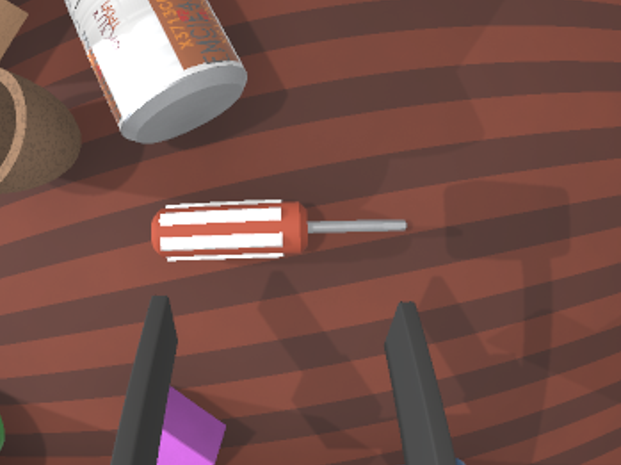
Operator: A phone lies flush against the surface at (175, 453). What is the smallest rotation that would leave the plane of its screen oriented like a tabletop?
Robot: ~1°
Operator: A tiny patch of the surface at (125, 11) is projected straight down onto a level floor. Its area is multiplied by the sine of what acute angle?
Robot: ~88°
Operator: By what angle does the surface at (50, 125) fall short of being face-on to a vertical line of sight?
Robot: ~87°
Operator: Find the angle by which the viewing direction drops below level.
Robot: ~85°
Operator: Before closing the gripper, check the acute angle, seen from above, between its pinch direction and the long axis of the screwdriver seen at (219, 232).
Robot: ~4°
